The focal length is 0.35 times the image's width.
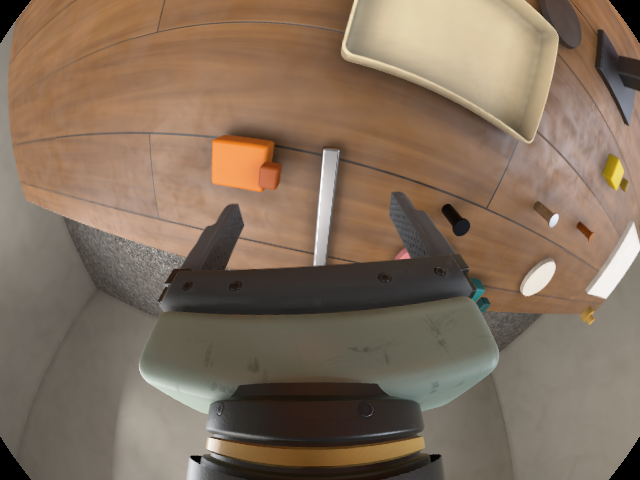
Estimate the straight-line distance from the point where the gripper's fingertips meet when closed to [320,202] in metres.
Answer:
0.082

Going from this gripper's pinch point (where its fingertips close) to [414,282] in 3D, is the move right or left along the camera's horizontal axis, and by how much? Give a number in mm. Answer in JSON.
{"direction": "right", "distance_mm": 35}

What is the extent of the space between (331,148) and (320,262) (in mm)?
145

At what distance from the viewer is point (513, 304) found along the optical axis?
1.182ft

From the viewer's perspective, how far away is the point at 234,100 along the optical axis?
189 millimetres

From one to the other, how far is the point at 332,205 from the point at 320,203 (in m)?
0.013

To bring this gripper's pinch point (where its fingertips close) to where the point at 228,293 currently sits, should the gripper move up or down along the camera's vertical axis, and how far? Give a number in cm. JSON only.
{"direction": "down", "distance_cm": 4.1}

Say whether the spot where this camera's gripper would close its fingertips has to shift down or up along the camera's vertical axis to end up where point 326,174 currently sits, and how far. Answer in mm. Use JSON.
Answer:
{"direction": "up", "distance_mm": 43}

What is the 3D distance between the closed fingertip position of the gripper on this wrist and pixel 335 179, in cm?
7.7

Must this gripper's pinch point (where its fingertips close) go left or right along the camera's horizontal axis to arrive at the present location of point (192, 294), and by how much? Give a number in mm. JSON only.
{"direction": "left", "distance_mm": 41}

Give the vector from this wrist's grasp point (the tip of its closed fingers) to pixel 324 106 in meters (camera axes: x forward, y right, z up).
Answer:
(0.030, 0.008, 0.106)

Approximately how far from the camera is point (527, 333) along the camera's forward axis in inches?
78.41

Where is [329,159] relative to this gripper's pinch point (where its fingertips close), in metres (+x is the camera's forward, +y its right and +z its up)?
(0.051, 0.013, 0.056)

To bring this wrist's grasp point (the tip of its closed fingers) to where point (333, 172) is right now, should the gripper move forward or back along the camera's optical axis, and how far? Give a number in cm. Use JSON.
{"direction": "forward", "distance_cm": 5.9}

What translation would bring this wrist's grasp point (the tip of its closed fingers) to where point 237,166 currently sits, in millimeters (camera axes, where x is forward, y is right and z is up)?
(42, -77, 49)

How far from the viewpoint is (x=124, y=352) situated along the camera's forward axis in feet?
5.375

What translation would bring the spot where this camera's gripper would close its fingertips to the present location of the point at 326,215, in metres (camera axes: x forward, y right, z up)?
(0.089, 0.011, 0.004)

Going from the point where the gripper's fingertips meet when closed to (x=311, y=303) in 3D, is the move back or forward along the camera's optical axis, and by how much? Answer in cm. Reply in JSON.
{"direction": "back", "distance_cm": 9.7}

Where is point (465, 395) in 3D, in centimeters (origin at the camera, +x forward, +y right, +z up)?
(208.2, 195.2, -208.6)
